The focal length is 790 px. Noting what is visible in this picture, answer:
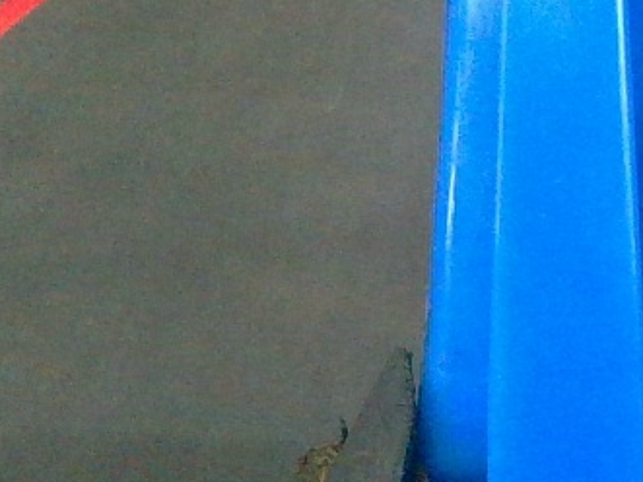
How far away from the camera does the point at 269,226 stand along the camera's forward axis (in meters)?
0.585

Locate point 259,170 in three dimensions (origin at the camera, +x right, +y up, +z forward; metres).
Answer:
(-0.047, 0.057, 0.646)

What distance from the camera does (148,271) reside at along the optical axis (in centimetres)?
55.5

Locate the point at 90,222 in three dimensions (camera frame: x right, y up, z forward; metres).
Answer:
(-0.163, 0.014, 0.604)

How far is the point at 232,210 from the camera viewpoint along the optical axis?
604 mm

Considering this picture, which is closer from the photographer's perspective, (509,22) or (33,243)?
(509,22)

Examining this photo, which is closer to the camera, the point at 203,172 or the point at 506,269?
the point at 506,269

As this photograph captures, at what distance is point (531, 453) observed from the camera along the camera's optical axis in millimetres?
70

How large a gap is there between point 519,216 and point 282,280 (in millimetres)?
465

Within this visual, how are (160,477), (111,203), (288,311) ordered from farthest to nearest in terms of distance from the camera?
(111,203) > (288,311) > (160,477)

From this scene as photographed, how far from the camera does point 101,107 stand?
739mm

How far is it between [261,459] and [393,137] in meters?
0.334

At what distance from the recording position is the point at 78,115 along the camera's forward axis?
730 mm

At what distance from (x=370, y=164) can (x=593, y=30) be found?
0.559 meters

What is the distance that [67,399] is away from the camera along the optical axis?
471 mm

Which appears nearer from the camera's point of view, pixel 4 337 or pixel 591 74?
pixel 591 74

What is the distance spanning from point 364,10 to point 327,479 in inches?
33.29

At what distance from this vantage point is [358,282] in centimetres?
53.1

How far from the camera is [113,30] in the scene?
86.2cm

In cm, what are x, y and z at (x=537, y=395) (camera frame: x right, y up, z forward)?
(2.0, -1.4, 7.2)

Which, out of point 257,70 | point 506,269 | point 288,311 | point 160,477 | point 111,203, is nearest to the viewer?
point 506,269

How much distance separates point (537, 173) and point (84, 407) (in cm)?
42.6
